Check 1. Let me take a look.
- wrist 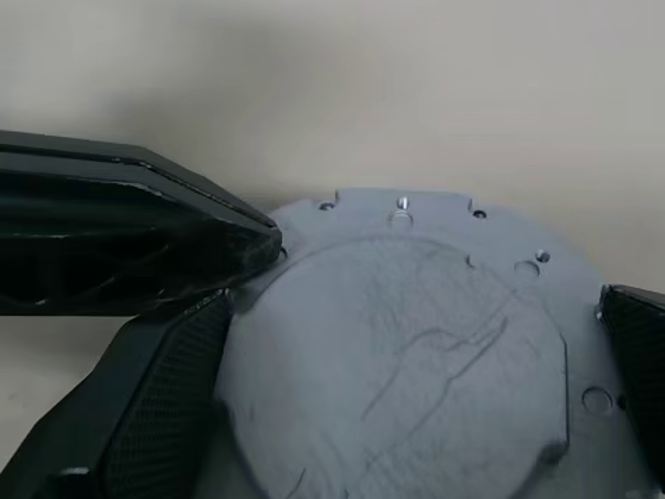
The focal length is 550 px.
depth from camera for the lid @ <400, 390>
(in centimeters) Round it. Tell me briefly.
Approximately 9 centimetres.
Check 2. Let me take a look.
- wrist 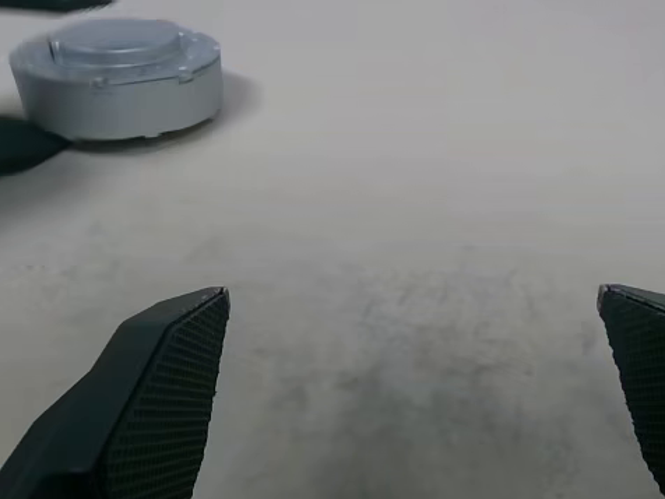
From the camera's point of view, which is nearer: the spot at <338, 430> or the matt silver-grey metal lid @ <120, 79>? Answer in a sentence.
The nearer one is the spot at <338, 430>.
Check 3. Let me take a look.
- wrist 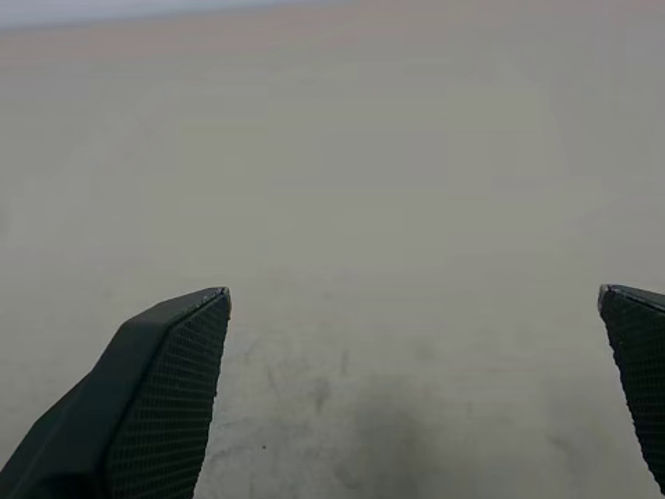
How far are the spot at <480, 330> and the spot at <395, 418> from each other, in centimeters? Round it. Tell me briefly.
Looks like 4 centimetres.
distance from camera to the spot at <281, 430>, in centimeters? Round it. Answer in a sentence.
Its depth is about 15 centimetres.
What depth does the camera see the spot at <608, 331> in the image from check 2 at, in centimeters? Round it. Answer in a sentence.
I'd estimate 10 centimetres.
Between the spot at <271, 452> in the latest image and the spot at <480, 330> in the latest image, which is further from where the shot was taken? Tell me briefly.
Farther: the spot at <480, 330> in the latest image
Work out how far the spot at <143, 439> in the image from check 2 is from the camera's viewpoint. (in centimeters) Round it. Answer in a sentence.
It's roughly 7 centimetres from the lens.
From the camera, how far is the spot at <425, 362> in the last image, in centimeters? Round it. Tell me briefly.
16 centimetres from the camera.
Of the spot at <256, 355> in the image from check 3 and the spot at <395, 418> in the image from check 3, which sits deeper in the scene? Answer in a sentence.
The spot at <256, 355> in the image from check 3 is farther.
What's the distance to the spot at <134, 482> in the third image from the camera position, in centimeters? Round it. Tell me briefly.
About 7 centimetres.
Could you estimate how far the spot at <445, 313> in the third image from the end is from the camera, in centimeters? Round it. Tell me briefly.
9 centimetres, roughly.
